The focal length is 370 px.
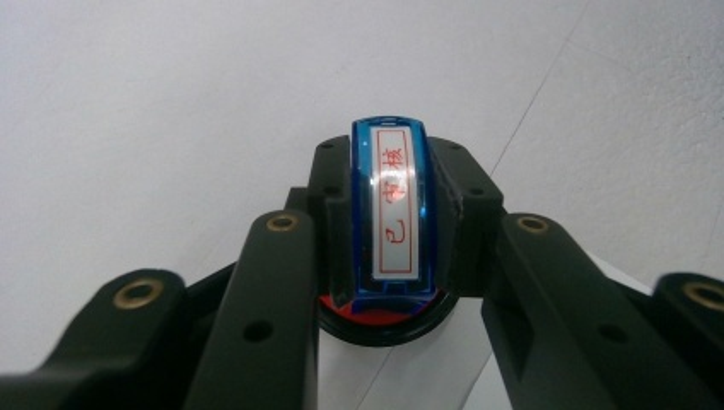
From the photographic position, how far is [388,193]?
0.093 meters

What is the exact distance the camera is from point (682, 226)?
158 mm

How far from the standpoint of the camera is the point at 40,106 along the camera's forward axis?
0.552ft

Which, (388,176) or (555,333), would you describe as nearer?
(555,333)

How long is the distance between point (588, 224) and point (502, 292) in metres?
0.102

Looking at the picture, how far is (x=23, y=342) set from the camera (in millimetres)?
134

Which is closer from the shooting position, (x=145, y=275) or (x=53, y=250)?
(x=145, y=275)

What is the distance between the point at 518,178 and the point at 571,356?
12.2 cm

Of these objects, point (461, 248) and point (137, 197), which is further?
point (137, 197)

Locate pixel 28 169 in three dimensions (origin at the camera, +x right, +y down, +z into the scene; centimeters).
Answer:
(-14.3, -1.5, 15.8)

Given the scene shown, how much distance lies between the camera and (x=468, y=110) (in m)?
0.174

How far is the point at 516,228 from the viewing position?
7.8 cm

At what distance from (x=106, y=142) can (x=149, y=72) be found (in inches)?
1.57

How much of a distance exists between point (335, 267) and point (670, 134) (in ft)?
0.594

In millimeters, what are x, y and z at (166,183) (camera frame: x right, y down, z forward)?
(-83, -9, 157)

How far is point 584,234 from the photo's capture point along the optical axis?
0.155 metres

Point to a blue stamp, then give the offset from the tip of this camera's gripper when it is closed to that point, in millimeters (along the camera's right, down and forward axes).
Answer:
[393, 212], offset (3, 7, -15)

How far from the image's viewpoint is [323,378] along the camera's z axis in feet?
0.437
